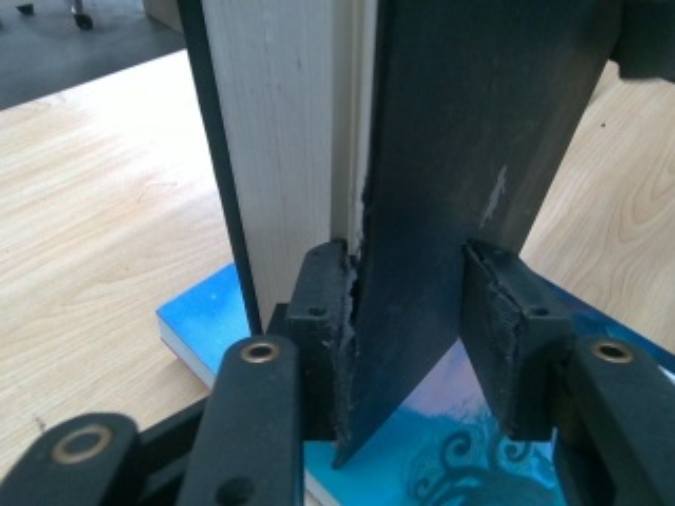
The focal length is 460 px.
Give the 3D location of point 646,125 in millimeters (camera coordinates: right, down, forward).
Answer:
(305, -126, 435)

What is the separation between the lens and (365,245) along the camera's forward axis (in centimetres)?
9.2

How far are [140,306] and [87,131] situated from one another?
0.663 ft

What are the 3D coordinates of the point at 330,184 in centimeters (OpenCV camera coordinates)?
(-0.1, -1.4, 9.3)

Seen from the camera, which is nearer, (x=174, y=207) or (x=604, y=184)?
(x=174, y=207)

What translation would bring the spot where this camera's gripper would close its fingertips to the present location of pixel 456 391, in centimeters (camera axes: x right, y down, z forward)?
(4.0, 5.6, 9.6)

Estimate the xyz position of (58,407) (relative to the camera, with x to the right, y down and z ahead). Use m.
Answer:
(-0.141, 0.078, 0.236)

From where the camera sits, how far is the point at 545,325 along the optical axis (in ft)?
0.23

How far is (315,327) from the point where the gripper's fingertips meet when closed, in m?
0.04

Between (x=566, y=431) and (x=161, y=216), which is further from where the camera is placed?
(x=161, y=216)

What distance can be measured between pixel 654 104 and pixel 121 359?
1.776 ft

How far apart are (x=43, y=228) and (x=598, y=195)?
1.361 ft

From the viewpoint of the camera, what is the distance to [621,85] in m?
0.49

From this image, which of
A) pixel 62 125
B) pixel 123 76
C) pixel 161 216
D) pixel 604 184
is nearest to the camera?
pixel 161 216

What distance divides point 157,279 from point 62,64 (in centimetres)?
174.0

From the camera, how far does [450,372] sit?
0.21m

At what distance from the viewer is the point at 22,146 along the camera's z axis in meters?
0.38

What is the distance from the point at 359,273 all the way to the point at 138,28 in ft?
7.00

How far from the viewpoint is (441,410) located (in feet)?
0.66

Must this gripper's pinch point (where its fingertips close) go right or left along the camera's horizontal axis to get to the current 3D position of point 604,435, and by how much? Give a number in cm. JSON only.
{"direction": "right", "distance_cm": 1.7}

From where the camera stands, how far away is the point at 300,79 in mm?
85

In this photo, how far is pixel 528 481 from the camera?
0.18 meters

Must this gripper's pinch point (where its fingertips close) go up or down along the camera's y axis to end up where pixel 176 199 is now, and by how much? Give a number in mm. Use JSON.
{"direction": "up", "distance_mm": 47}

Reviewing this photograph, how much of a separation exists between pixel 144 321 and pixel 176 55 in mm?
337

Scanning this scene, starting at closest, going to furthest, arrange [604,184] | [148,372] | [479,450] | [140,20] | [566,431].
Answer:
[566,431] < [479,450] < [148,372] < [604,184] < [140,20]

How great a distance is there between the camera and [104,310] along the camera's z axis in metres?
0.28

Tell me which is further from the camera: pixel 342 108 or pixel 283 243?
pixel 283 243
